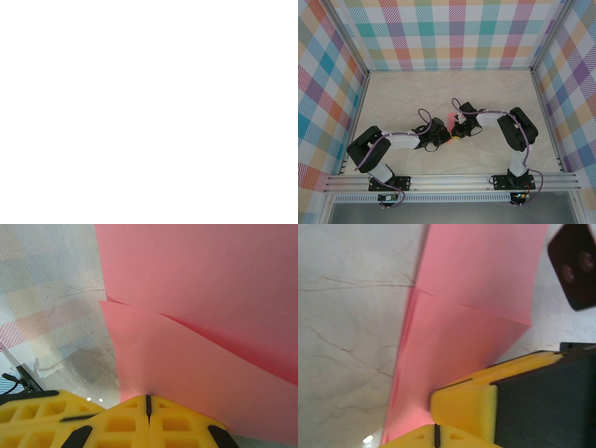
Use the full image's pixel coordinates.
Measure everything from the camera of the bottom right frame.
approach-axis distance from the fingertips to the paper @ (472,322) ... 4.9 cm
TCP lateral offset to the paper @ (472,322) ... right 2.0 cm
